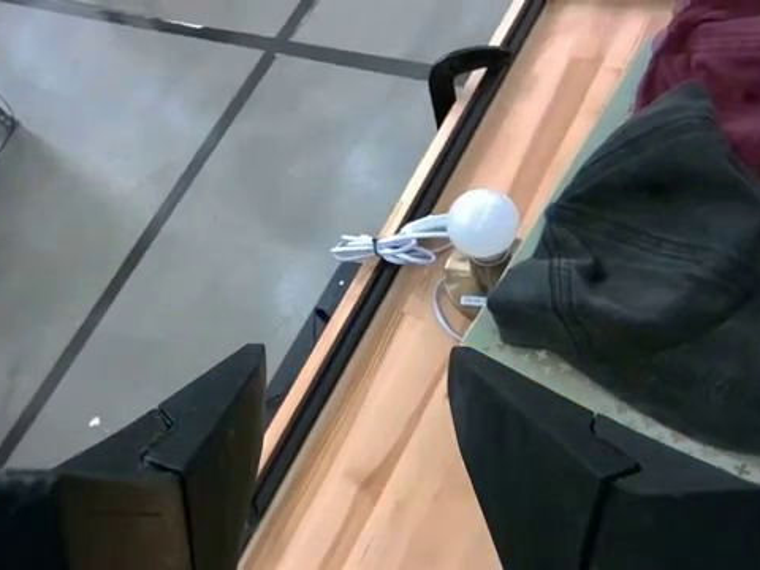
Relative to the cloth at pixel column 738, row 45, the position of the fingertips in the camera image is lower.
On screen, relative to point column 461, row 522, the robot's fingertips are higher.
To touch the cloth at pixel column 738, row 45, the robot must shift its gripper 0.259 m right, 0.092 m up and 0.260 m forward.
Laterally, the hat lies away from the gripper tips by 0.182 m right.
